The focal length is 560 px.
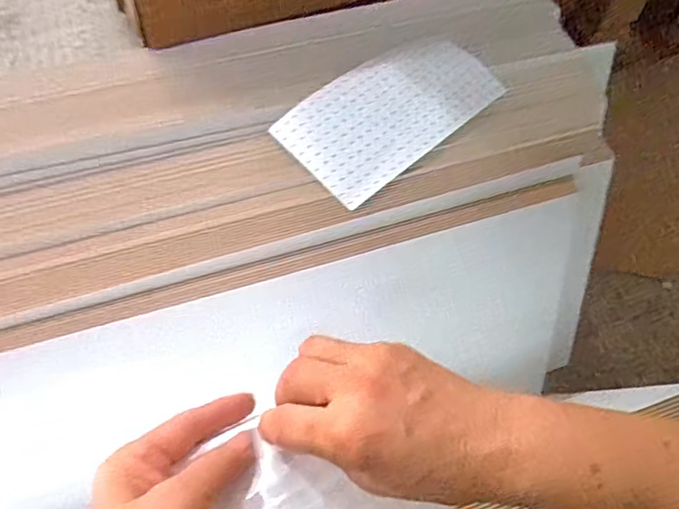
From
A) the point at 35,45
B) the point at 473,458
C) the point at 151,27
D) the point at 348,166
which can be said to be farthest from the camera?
the point at 35,45

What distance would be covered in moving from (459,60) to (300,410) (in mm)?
478

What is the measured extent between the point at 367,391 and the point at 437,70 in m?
0.451

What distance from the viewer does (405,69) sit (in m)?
0.608

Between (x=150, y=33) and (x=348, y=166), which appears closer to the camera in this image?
(x=348, y=166)

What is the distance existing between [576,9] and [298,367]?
33.21 inches

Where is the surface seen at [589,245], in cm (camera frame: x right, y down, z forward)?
(29.5, -1.0, 65.7)

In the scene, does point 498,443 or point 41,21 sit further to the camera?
point 41,21

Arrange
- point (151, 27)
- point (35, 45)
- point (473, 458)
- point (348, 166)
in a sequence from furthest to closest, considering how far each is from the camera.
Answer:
point (35, 45) → point (151, 27) → point (348, 166) → point (473, 458)

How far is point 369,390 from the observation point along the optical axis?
0.830 feet

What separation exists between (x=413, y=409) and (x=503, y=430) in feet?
0.141

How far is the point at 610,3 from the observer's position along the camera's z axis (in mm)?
850

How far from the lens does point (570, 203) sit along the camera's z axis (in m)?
0.613

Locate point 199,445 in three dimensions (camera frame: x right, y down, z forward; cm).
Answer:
(-7.4, 10.1, 30.2)

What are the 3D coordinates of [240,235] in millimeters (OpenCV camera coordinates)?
(-124, -23, 716)

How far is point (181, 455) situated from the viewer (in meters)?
0.293

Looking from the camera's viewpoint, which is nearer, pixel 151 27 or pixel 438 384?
pixel 438 384

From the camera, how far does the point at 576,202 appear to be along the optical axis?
0.612 metres

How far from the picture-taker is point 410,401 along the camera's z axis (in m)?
0.253

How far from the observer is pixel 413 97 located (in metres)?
0.594

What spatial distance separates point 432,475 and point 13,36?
3.902 feet

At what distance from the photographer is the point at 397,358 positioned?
0.273 metres

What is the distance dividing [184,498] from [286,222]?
1.576 feet
